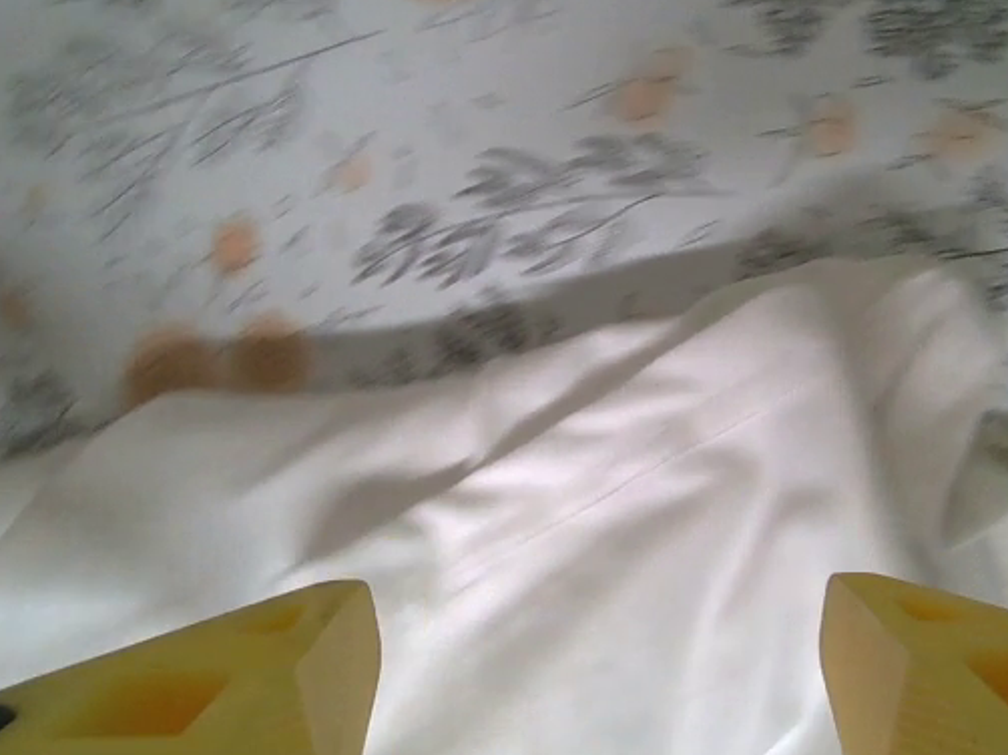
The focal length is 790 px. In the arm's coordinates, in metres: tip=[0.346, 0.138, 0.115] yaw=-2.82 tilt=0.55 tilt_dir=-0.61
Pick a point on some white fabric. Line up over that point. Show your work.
White fabric: pixel (599, 527)
Going straight down, the gripper lands at: (712, 487)
Gap right in the picture ≈ -0.024 m
Gap up in the picture ≈ -0.010 m
Picture right, in the arm's axes = (cos(yaw), sin(yaw)) = (cos(-2.82), sin(-2.82)) = (-0.949, -0.316)
Picture up, in the arm's axes = (-sin(yaw), cos(yaw)) = (0.316, -0.949)
Move = gap right * picture right + gap up * picture up = -0.024 * (-0.949, -0.316) + (-0.010) * (0.316, -0.949) = (0.020, 0.017) m
Goal = tip + move = (0.346, 0.138) + (0.020, 0.017) = (0.366, 0.155) m
Length of the move = sqrt(0.020^2 + 0.017^2) = 0.026 m
Already lined up (within 0.02 m)? 0.026 >= 0.02, so no
